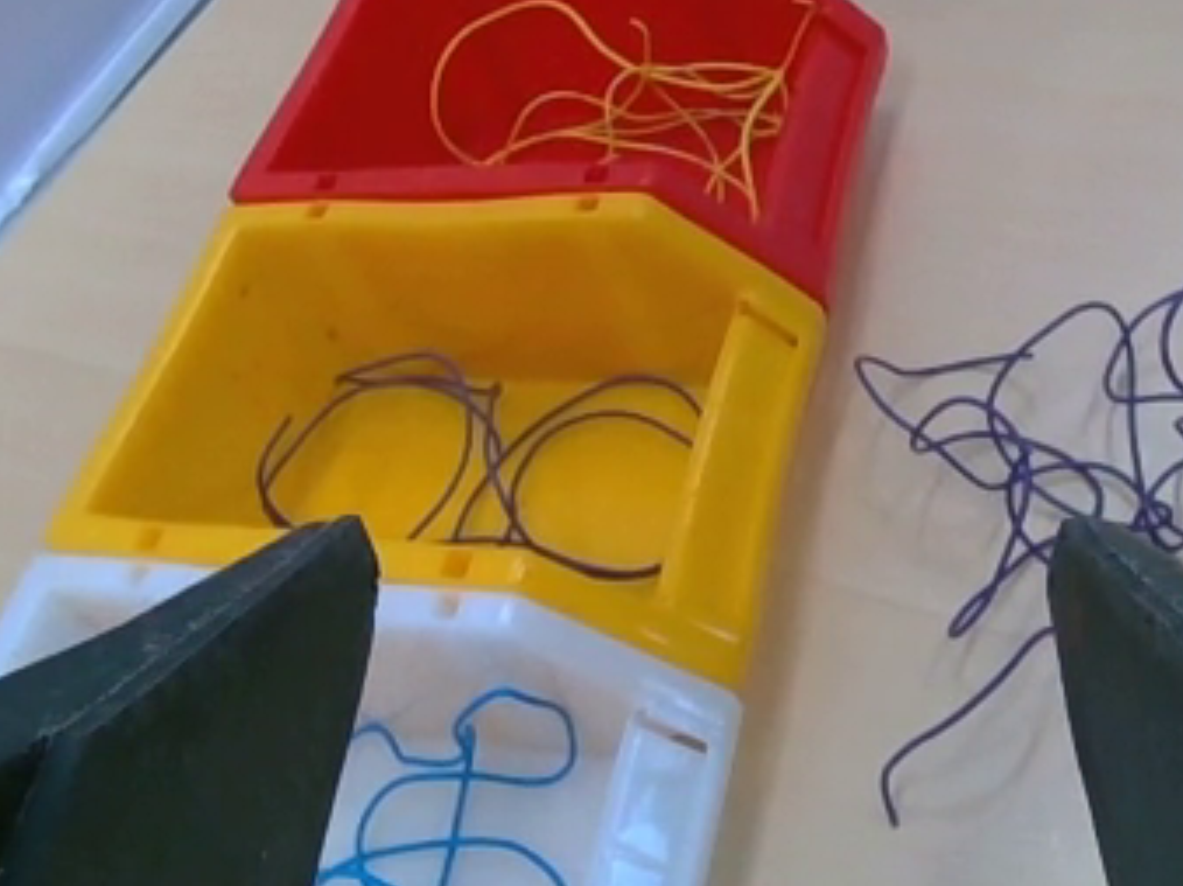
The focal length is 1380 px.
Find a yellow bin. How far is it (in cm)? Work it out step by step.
Position in the image: (554, 295)
Endpoints: (161, 335), (789, 461)
Apparent span = sqrt((789 - 161)^2 + (461 - 335)^2) = 641 px
True span ≈ 17.9 cm
Distance = focal length * true span / apparent span = 1380 * 17.9 / 641 = 38.5 cm
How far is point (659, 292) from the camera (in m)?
0.389
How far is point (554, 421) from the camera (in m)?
0.429
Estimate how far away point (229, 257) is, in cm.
39.8
